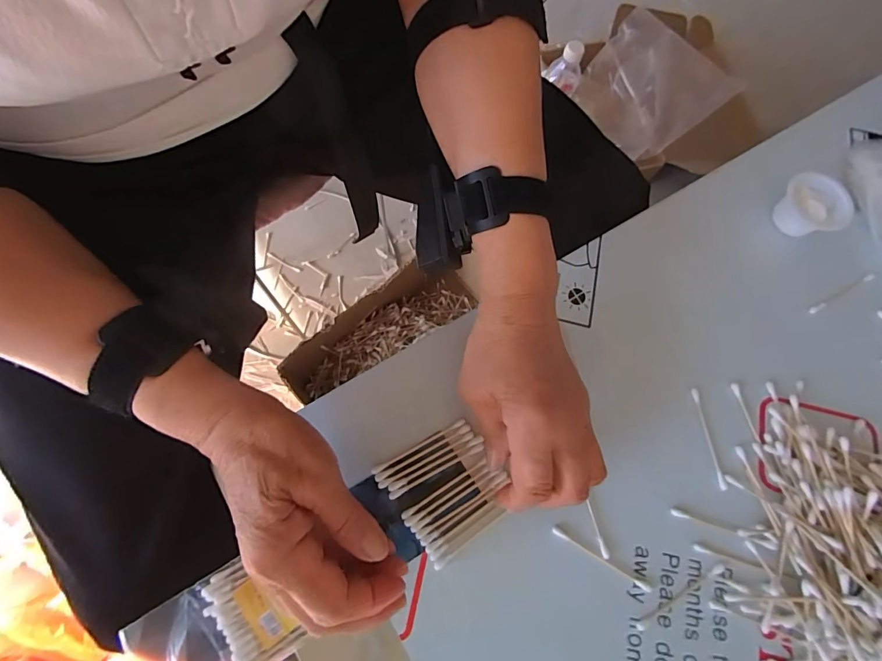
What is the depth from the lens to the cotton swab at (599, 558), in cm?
28.9
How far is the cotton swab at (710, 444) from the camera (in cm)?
31.5
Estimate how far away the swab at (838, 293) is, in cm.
35.9
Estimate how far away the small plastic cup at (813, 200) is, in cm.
36.2
